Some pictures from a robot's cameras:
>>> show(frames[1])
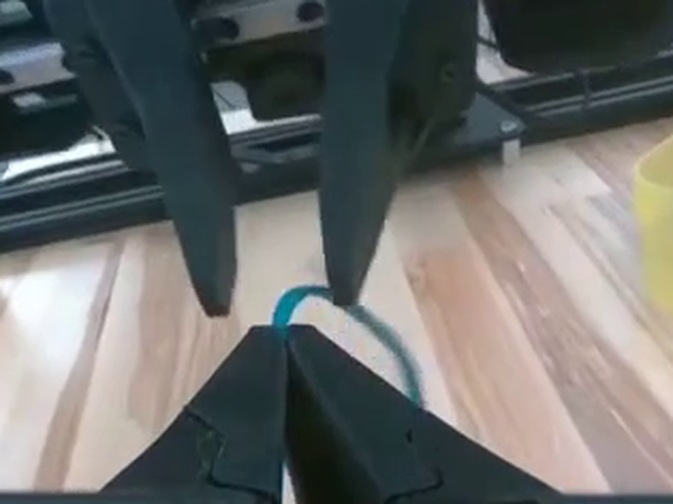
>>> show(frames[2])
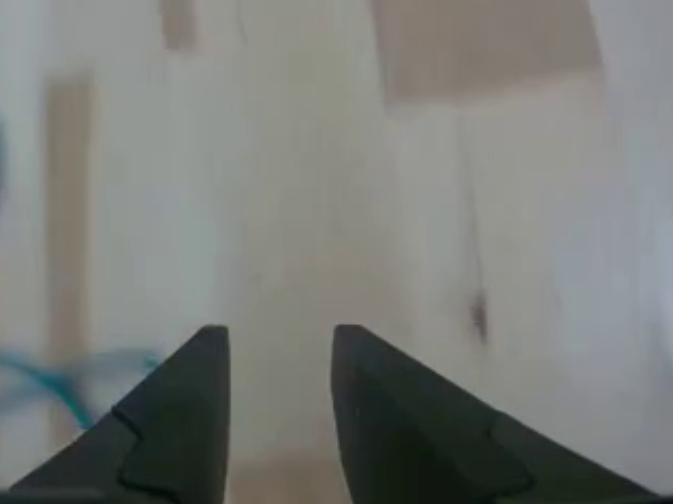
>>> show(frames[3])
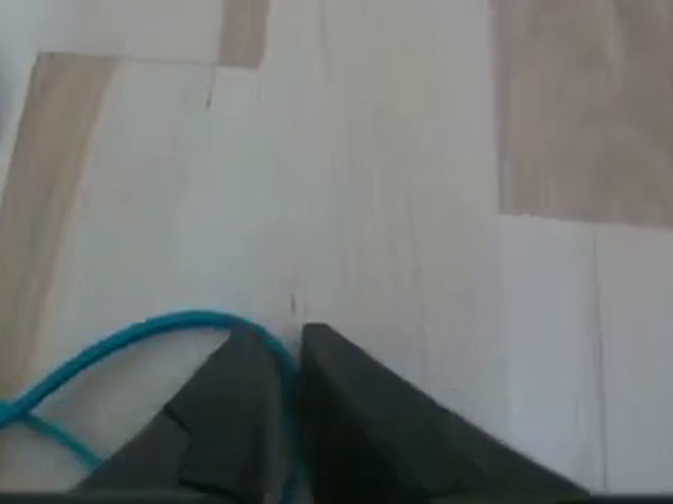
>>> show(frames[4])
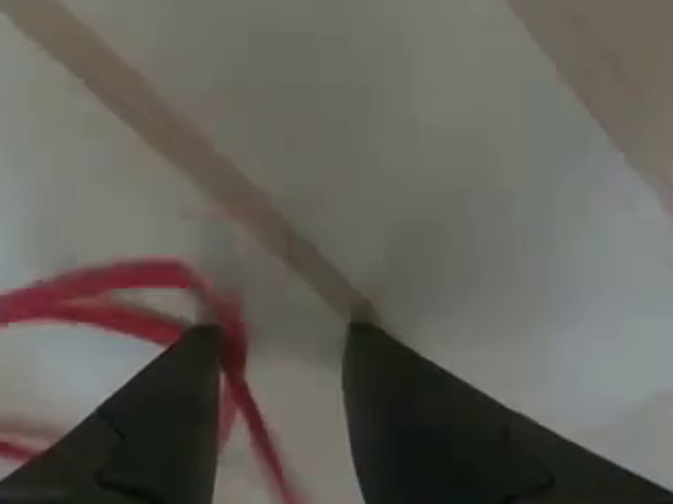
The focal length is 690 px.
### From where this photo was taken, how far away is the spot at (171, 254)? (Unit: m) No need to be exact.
0.10 m.

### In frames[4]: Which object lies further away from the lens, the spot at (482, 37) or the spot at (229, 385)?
The spot at (229, 385).

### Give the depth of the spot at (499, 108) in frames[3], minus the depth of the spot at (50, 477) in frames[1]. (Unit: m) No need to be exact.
-0.20 m.

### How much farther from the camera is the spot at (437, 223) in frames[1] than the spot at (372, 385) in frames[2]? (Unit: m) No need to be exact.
0.35 m.

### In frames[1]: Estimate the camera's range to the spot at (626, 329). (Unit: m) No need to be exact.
0.34 m.

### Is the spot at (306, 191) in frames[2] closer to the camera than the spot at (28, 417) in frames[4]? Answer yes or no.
No.

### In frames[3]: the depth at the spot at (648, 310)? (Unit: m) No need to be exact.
0.10 m.

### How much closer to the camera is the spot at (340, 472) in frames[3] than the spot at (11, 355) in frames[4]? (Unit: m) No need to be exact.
0.03 m.

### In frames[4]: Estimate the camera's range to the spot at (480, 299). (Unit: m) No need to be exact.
0.11 m.

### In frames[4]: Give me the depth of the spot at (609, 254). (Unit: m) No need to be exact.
0.11 m.

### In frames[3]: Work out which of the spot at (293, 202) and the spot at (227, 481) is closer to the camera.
The spot at (227, 481).

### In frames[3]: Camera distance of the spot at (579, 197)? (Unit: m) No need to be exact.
0.10 m.

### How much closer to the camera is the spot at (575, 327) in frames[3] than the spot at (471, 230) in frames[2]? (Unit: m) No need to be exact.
0.06 m.

